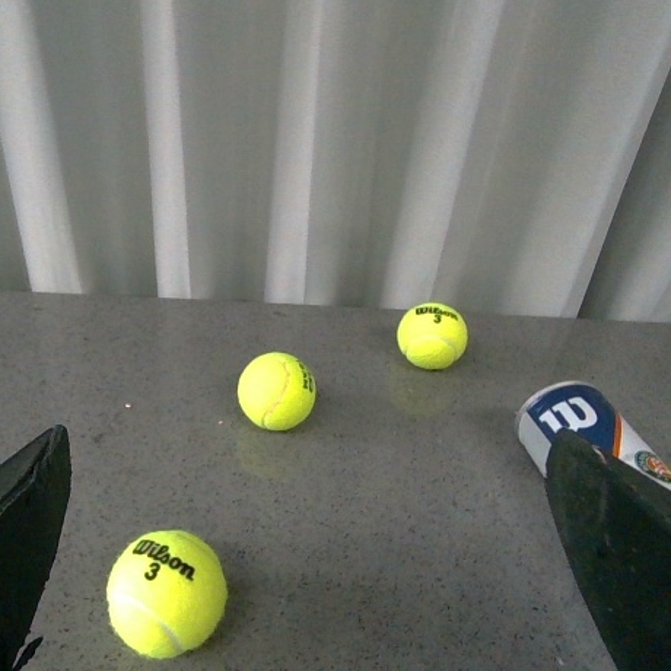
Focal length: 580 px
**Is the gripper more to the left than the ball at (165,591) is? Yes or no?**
no

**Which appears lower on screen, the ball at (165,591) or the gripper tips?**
the ball at (165,591)

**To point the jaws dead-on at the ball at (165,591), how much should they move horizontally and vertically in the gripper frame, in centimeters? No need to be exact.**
5 cm left / 21 cm down

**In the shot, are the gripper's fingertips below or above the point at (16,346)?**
below

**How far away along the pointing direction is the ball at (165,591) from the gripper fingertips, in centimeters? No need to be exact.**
12 cm

